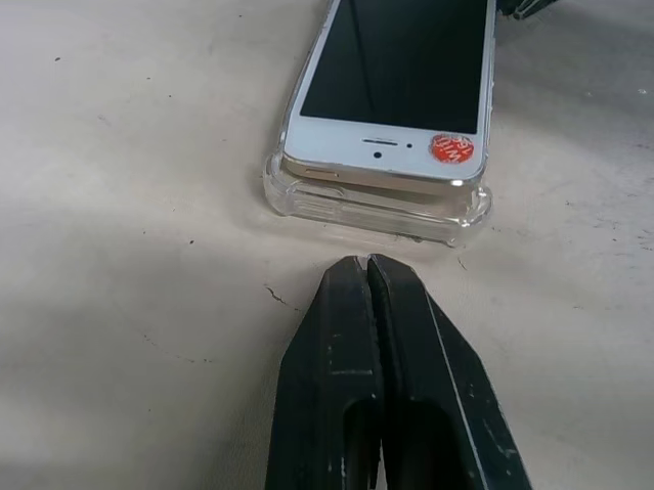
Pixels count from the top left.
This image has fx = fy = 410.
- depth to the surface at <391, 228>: 10.9 centimetres
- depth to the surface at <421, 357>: 6.1 centimetres
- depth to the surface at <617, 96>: 14.2 centimetres
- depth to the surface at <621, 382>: 9.0 centimetres
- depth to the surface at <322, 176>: 10.8 centimetres
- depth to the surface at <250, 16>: 16.0 centimetres
